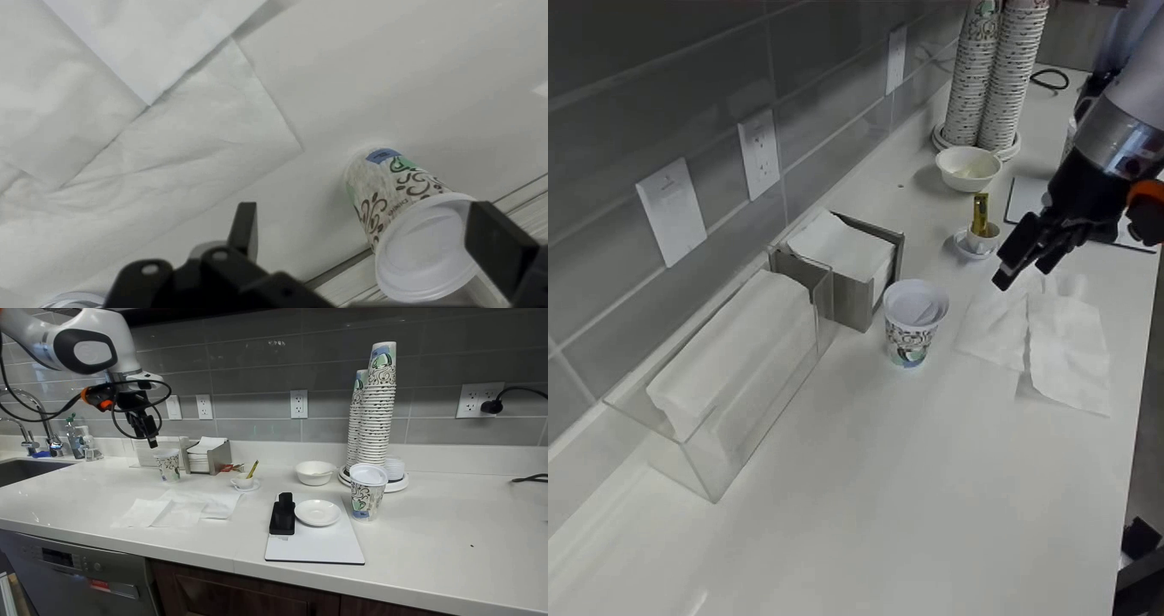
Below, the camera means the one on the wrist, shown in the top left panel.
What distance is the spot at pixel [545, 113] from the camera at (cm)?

I'd estimate 38.2cm.

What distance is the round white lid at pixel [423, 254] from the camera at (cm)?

I'd estimate 28.7cm.

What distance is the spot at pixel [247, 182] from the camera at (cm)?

I'd estimate 35.6cm.

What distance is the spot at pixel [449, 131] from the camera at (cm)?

I'd estimate 37.1cm.

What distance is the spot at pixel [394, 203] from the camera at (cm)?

I'd estimate 28.1cm.

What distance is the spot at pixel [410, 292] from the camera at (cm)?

I'd estimate 28.4cm.

